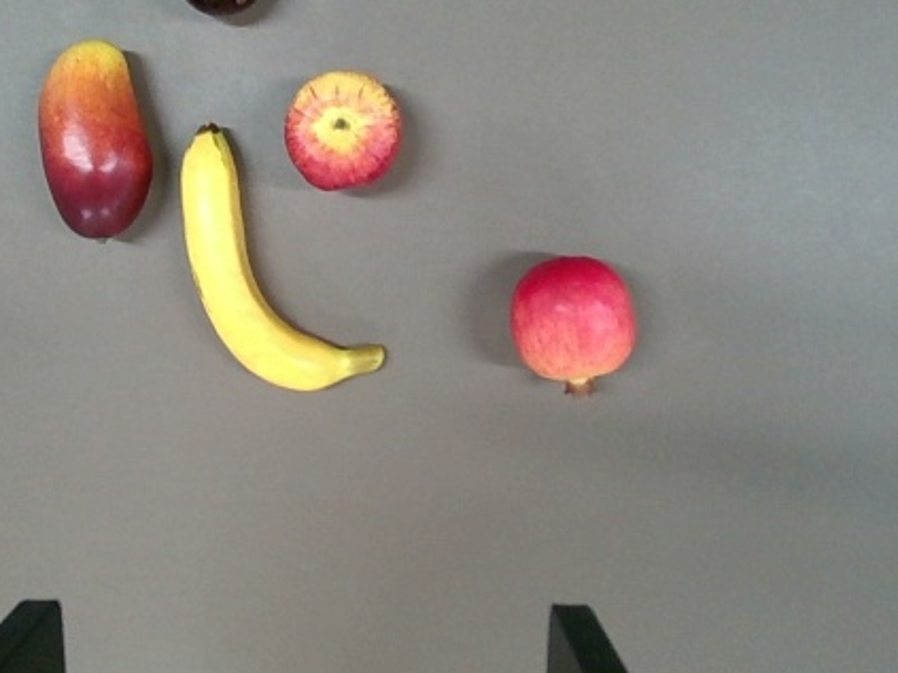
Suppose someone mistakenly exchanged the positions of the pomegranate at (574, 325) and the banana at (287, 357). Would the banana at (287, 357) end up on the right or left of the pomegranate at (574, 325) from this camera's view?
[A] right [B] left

[A] right

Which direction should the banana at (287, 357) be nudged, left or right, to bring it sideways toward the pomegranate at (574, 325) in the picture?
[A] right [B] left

[A] right

